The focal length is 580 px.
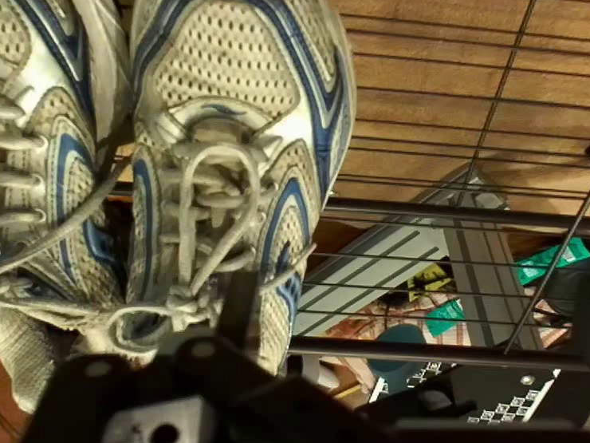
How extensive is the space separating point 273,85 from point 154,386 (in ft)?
0.512

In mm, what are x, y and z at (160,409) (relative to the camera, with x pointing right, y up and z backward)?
(-26, -36, -112)

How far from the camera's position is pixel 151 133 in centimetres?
25.1

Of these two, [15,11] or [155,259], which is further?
[155,259]

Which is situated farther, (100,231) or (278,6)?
(100,231)

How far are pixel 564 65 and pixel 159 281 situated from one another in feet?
1.752

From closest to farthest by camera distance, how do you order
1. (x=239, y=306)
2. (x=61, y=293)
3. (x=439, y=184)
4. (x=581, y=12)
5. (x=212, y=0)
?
1. (x=239, y=306)
2. (x=212, y=0)
3. (x=61, y=293)
4. (x=581, y=12)
5. (x=439, y=184)

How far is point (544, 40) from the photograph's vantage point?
1.989 feet

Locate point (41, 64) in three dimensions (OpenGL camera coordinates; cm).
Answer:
(-10.0, 6.2, -23.3)

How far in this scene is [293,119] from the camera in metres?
0.254

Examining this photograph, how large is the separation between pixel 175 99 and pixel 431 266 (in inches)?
24.48

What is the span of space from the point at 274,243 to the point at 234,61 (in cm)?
9.1

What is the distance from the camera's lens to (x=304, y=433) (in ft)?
0.277

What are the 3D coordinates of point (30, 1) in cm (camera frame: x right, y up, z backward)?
(-9.9, 8.3, -22.3)

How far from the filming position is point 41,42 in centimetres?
22.9

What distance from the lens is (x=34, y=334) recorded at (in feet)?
1.067

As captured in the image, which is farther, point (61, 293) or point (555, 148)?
point (555, 148)

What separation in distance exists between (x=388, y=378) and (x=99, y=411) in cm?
55.5

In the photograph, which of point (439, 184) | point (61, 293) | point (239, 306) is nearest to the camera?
point (239, 306)

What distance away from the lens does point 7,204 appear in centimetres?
25.1

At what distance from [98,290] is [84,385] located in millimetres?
186

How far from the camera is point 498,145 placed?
691 mm

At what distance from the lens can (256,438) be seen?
0.092 m
